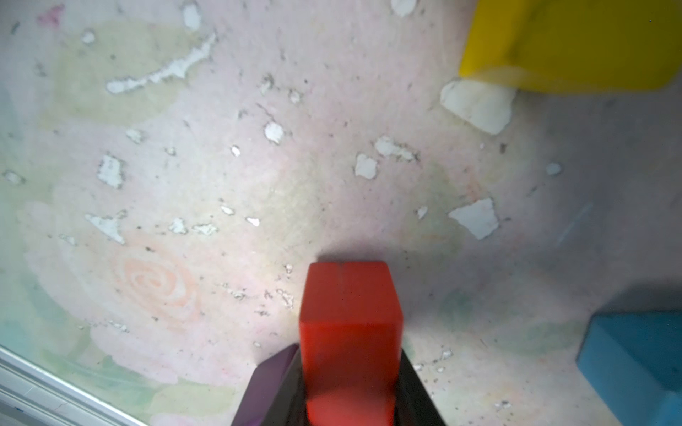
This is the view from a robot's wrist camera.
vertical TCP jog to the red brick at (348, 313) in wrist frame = up 3.5 cm
